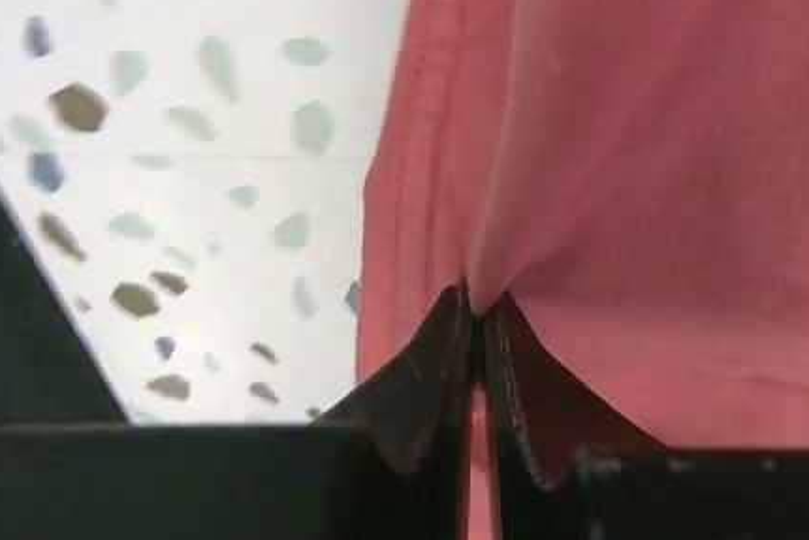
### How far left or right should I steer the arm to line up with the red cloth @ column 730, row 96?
1.9 inches right

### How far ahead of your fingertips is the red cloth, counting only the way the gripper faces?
approximately 1.1 inches

